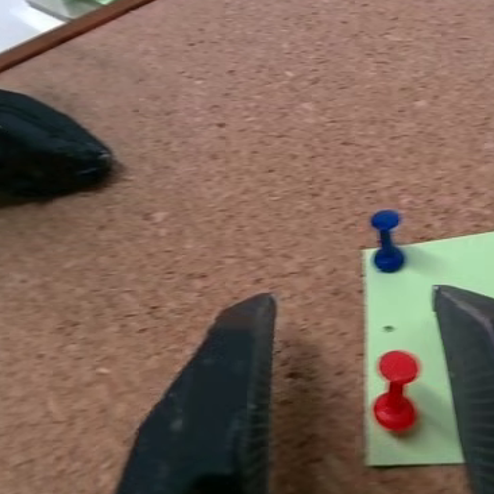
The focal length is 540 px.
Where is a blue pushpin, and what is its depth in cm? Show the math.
Location: (388, 258)
Edge pixels: (386, 210), (389, 271)
Apparent size = sqrt((389 - 386)^2 + (271 - 210)^2) = 61 px
Real size: about 1.4 cm
Depth = focal length * real size / apparent size = 540 * 1.4 / 61 = 12.4 cm
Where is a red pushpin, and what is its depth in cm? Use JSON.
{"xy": [394, 408], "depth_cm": 9.1}
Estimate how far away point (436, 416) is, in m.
0.094
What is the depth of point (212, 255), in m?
0.133
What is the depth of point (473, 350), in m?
0.076
